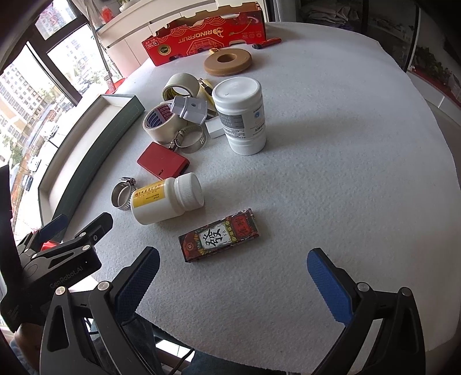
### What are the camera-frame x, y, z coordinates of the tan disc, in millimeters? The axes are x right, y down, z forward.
(-8, -243, 249)

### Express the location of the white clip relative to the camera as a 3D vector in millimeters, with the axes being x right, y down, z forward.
(-46, -96, 176)

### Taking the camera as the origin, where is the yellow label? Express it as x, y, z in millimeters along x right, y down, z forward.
(-70, -2, 139)

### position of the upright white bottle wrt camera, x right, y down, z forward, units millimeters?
(6, -61, 124)

